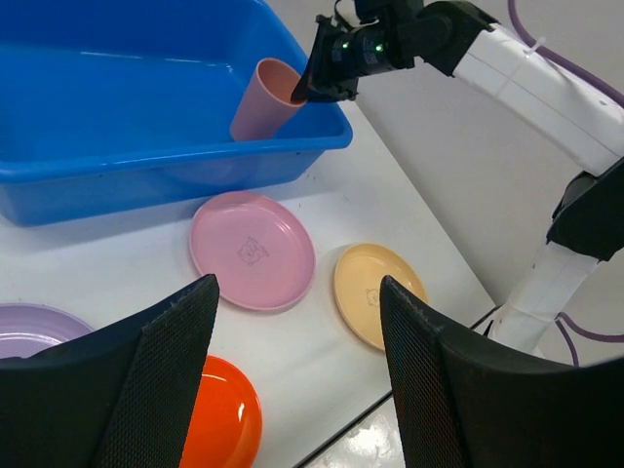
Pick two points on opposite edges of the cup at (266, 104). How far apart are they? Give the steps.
True size ~ 8.3 cm
Edges: (243, 94), (292, 115)
Size in the image = sqrt((292 - 243)**2 + (115 - 94)**2) = 53 px
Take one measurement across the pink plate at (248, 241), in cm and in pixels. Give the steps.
True size ~ 19.7 cm
Edges: (207, 201), (298, 299)
Size in the image = sqrt((298 - 207)**2 + (299 - 201)**2) = 134 px
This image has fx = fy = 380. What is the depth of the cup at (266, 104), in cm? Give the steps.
Depth = focal length * true size / size in the image = 380 * 8.3 / 53 = 59.5 cm
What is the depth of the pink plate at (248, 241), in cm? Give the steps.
Depth = focal length * true size / size in the image = 380 * 19.7 / 134 = 55.9 cm
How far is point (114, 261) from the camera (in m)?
0.476
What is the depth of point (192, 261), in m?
0.528
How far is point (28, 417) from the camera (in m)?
0.055
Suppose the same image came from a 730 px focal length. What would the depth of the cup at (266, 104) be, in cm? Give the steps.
Depth = focal length * true size / size in the image = 730 * 8.3 / 53 = 114.3 cm
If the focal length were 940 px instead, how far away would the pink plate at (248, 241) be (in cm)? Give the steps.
Depth = focal length * true size / size in the image = 940 * 19.7 / 134 = 138.2 cm
